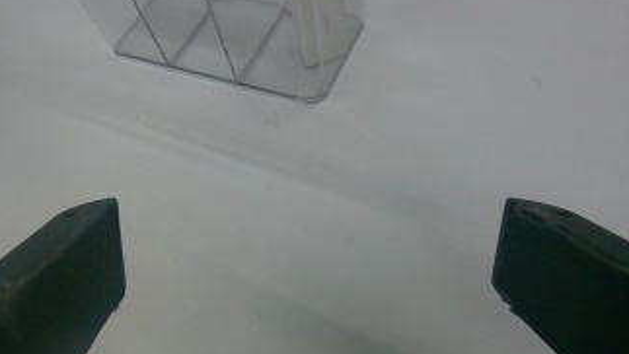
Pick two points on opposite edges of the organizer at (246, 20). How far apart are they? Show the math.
Actual span ≈ 13.0 cm
Opposite edges: (100, 29), (361, 29)
Span in the image = 361 - 100 = 261 px
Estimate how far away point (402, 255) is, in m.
0.15
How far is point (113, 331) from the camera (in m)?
0.15
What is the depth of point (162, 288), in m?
0.16
